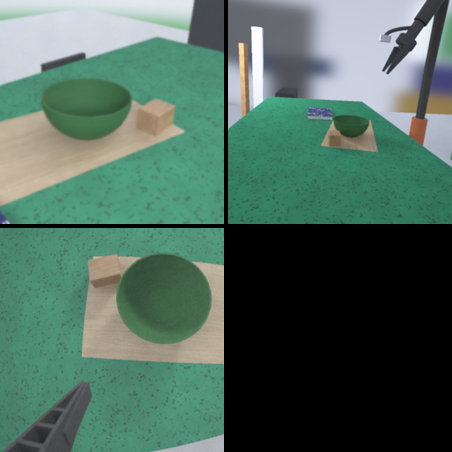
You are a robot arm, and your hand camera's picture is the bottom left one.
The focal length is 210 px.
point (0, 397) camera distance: 42.6cm
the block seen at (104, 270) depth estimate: 35.6cm
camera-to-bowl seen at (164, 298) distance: 37.0cm
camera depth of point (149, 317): 37.1cm
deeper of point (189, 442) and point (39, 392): point (39, 392)
